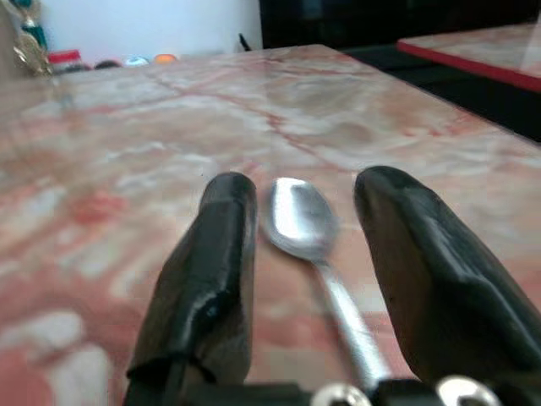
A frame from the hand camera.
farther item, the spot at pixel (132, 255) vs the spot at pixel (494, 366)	The spot at pixel (132, 255).
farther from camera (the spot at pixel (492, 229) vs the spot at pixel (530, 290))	The spot at pixel (492, 229).
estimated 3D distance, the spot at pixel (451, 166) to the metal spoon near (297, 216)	5.8 inches.
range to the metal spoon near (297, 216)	7.6 inches.
